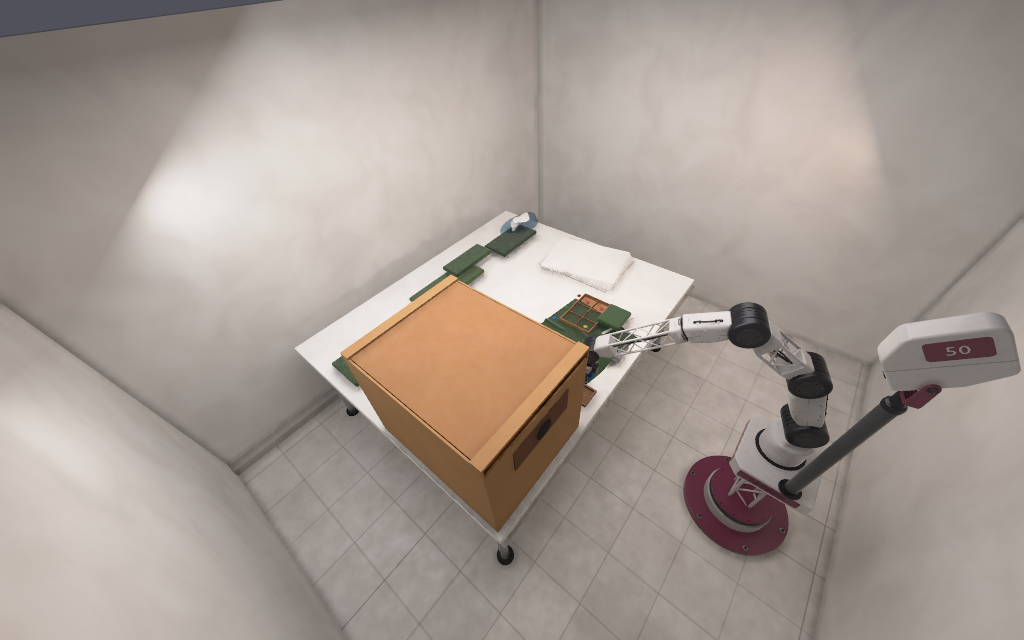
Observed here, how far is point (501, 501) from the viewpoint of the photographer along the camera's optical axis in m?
1.41

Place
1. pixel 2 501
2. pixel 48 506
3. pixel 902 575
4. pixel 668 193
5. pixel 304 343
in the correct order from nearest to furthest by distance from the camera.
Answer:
pixel 2 501 → pixel 48 506 → pixel 902 575 → pixel 304 343 → pixel 668 193

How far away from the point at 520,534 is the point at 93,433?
6.487ft

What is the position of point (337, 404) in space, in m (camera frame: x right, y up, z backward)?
(-1.377, -0.667, -2.933)

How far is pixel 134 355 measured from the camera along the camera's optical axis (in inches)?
74.35

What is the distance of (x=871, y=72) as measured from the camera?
2.03m

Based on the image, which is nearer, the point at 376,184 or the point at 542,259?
the point at 376,184

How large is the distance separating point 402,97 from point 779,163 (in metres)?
2.56

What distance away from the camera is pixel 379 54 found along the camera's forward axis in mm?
2187

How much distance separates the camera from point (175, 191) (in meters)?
1.75

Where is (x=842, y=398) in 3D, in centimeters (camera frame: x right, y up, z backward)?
(241.6, -57.4, -271.6)

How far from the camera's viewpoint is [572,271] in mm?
2717

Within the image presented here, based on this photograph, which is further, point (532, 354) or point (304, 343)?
point (304, 343)

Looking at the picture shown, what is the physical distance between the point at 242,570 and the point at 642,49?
3744 mm

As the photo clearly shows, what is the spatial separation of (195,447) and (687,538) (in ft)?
9.69

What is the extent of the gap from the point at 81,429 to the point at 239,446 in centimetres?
144.6

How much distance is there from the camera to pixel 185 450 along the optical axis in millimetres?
2027

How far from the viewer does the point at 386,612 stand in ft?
6.51

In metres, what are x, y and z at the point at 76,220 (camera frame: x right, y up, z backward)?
(-1.810, 0.414, -1.544)

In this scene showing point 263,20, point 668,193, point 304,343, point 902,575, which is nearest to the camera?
point 902,575

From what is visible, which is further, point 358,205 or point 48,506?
point 358,205

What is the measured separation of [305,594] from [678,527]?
6.776ft

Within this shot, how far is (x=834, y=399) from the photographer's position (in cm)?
271.4
